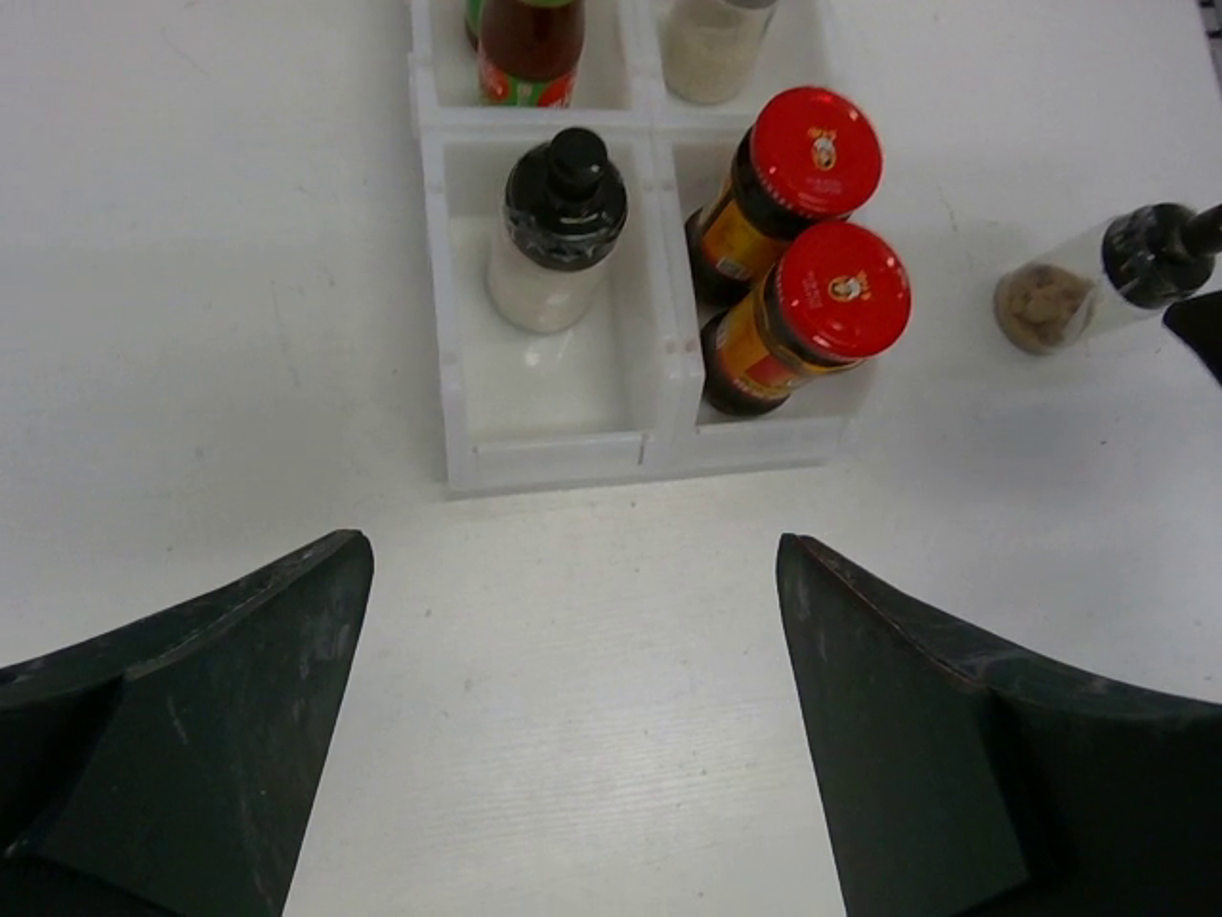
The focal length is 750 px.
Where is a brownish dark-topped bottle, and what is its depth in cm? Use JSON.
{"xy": [531, 39], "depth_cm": 35.6}
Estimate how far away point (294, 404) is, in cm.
41.6
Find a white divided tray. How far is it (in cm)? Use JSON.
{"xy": [592, 402], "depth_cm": 44.9}
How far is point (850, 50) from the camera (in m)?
0.534
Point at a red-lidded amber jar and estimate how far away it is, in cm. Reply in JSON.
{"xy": [833, 304], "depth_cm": 33.6}
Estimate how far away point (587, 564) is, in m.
0.435
